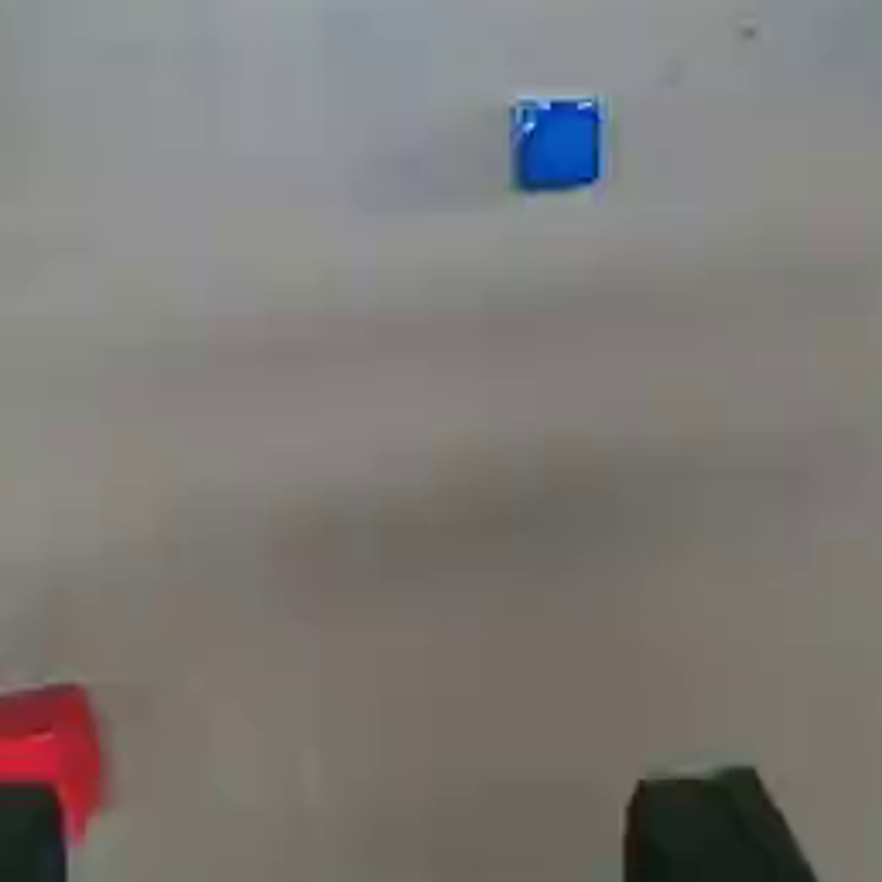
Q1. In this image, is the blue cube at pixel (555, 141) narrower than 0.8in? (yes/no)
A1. no

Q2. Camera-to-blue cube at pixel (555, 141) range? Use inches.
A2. 19.5

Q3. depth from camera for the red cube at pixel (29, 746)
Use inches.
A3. 20.5

